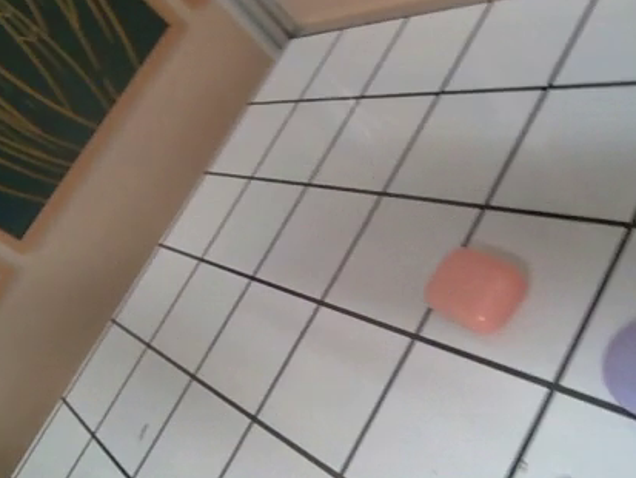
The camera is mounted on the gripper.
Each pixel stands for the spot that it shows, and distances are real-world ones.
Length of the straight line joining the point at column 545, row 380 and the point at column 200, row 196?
About 0.477 metres, straight-line.
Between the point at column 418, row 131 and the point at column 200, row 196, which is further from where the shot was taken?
The point at column 200, row 196, it's more distant.
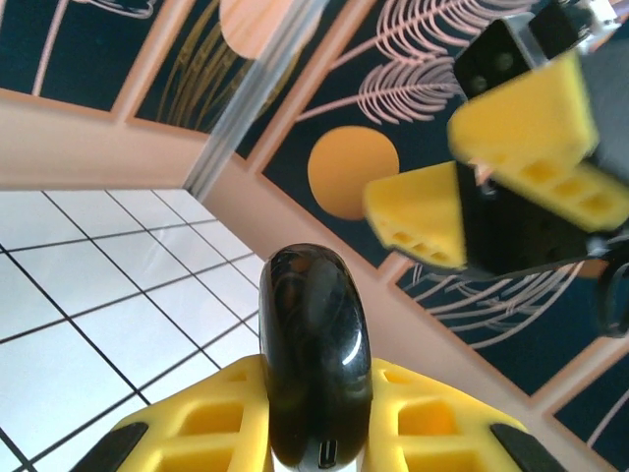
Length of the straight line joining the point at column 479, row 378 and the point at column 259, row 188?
About 0.558 metres, straight-line.
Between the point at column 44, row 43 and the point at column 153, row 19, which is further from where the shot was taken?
The point at column 153, row 19, it's more distant.
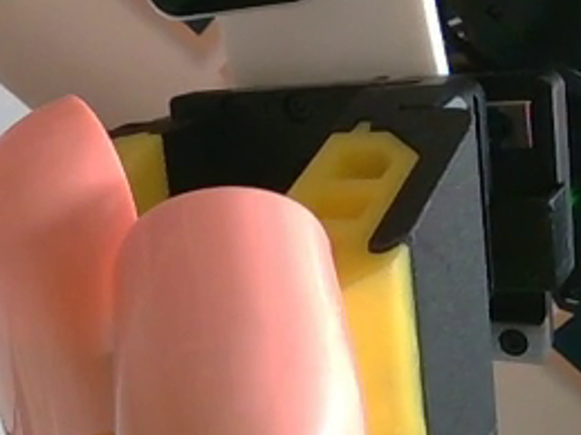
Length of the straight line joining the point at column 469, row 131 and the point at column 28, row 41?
About 0.635 metres, straight-line.
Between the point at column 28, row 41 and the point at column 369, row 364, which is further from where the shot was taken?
The point at column 28, row 41, it's more distant.
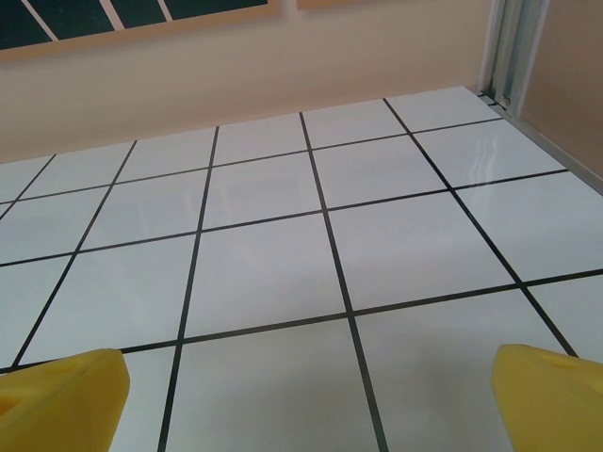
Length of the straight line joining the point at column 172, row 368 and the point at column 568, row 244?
About 0.248 metres, straight-line.
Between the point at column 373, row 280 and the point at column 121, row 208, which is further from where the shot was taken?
The point at column 121, row 208, it's more distant.
